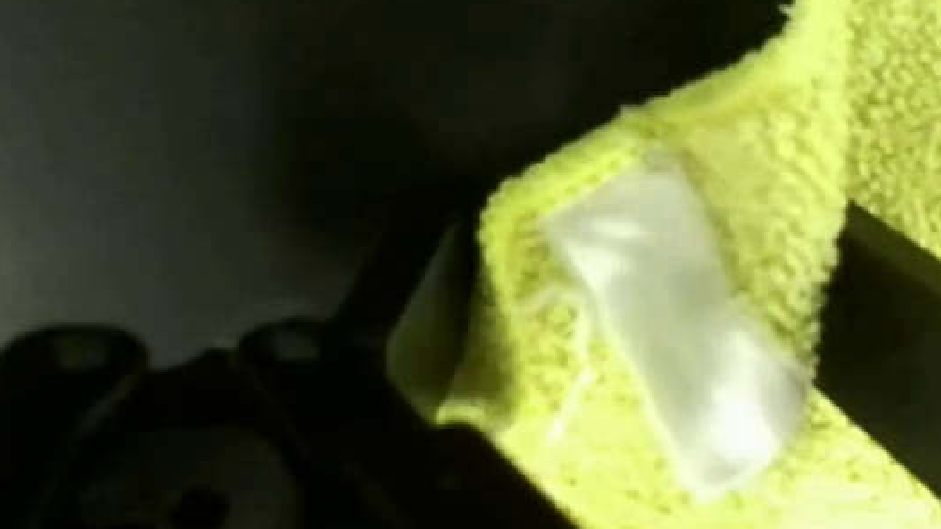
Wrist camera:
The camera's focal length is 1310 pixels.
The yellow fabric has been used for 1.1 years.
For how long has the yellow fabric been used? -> The yellow fabric has been used for 1.1 years.
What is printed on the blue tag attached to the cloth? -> The tag is white, with no visible print.
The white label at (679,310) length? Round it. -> 4cm
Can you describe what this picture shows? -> A blurry close-up shows a fuzzy yellow towel-like fabric with a shiny white tag, next to dark mechanical parts against a dark grey background.
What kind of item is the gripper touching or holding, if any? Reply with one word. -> Cloth
